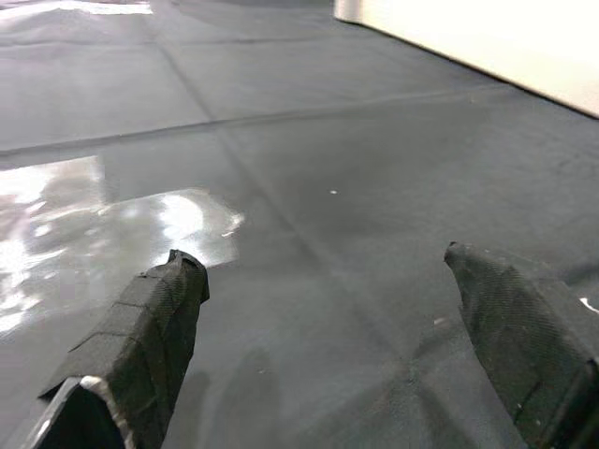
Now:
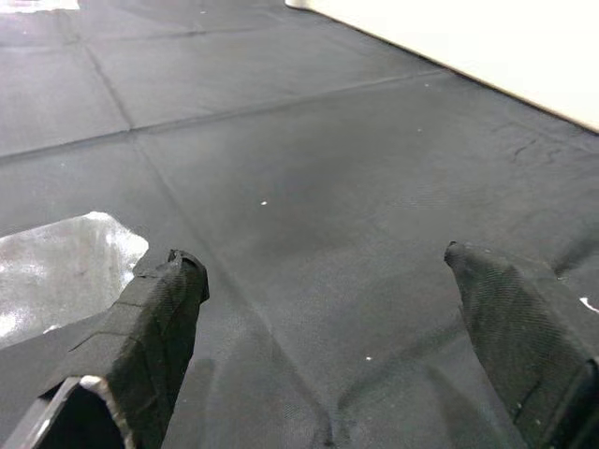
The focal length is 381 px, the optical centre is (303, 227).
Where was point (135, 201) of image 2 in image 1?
[222, 182]
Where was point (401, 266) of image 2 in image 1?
hidden
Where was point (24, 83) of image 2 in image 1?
[111, 77]
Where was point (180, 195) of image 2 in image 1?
[259, 181]
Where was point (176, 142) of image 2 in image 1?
[250, 135]
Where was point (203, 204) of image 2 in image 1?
[281, 189]
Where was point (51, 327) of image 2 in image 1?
hidden
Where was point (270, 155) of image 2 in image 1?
[335, 152]
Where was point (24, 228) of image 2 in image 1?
[133, 198]
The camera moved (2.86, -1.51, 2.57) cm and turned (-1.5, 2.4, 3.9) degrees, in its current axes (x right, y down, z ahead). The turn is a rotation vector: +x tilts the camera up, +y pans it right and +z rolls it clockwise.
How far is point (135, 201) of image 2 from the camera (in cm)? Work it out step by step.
Match in image 1: (222, 182)
Lens distortion: small
With the camera's turn undone = (222, 182) rotated by (1.5, -2.4, -3.9) degrees = (202, 178)
Parallax in x = 202 − 135 = 67 px
Pixels from centre = 202 − 303 = -101 px
Depth = (focal length × move right − pixels from centre × move ahead) / parallax = (381 × 2.86 − (-101) × 2.57) / 67 = (1089.66 − (-259.57)) / 67 = 1349.23 / 67 = 20.1 cm
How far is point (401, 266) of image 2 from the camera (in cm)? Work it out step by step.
Match in image 1: hidden, so can't triangulate
Depth ≈ 17.8 cm
